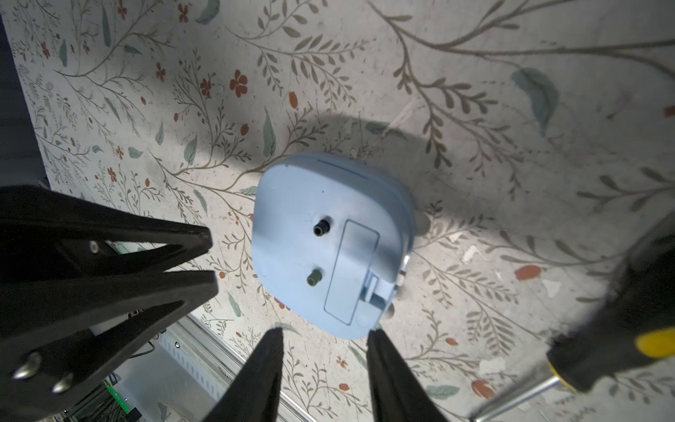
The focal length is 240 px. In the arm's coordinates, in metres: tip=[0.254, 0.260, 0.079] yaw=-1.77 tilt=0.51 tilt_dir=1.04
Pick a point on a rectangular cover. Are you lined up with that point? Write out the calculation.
Rectangular cover: pixel (352, 271)
Going straight down, the gripper lands at: (359, 292)
Offset right in the image ≈ -0.004 m
Offset up in the image ≈ 0.011 m
Image right, in the arm's axes = (cos(yaw), sin(yaw)) = (cos(-1.77), sin(-1.77)) = (-0.198, -0.980)
Image up, in the arm's axes = (-sin(yaw), cos(yaw)) = (0.980, -0.198)
Move = offset right × image right + offset up × image up = -0.004 × (-0.198, -0.980) + 0.011 × (0.980, -0.198) = (0.012, 0.002) m
Goal = tip + move = (0.254, 0.260) + (0.012, 0.002) = (0.266, 0.262) m
Distance to move = √(0.012² + 0.002²) = 0.012 m
Lined up (within 0.02 m)? 0.012 < 0.02, so yes
